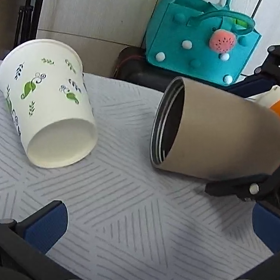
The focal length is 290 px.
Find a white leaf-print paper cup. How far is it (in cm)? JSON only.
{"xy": [49, 114], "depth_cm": 17.2}
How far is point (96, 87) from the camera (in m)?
0.301
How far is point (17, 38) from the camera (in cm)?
103.5
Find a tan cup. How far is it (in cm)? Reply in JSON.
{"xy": [215, 133], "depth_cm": 20.7}
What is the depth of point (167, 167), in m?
0.219
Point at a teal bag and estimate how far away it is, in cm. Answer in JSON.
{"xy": [200, 40], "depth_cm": 74.7}
